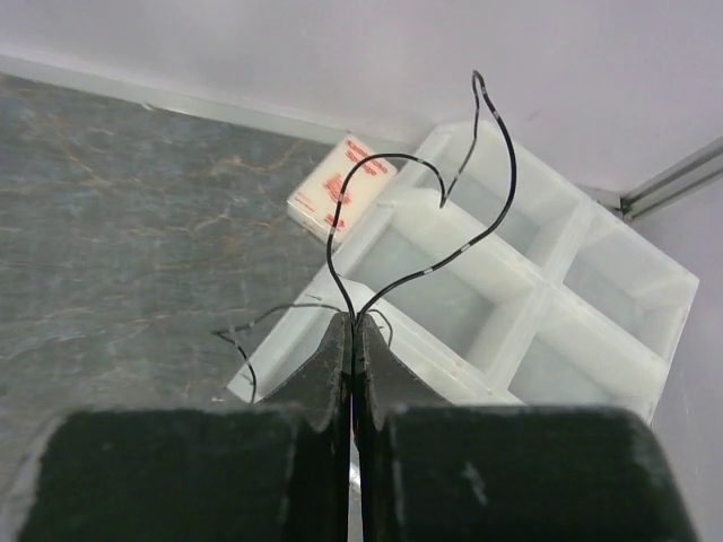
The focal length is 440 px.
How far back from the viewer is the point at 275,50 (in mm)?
423

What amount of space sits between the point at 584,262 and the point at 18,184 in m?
0.60

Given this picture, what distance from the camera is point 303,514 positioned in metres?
0.04

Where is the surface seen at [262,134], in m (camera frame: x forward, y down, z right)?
(0.486, -0.151, -0.107)

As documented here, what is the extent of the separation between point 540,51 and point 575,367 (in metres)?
0.32

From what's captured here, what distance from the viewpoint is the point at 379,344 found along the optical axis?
11.5 cm

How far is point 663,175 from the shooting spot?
547mm

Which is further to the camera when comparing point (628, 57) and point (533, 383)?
point (533, 383)

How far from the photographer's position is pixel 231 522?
29 millimetres

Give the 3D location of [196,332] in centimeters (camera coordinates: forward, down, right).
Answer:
(40.6, 5.6, -15.1)

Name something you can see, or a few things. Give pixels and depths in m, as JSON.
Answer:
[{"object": "small white box", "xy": [320, 194], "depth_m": 0.448}]

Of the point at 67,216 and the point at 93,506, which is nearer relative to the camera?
the point at 93,506

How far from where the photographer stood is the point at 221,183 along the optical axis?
1.500 ft

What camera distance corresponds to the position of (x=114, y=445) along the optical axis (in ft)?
0.11

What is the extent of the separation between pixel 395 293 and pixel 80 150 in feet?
1.14

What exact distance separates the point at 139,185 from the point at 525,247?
418mm

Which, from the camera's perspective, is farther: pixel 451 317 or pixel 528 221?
pixel 528 221

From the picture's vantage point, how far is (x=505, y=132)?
46.8 cm
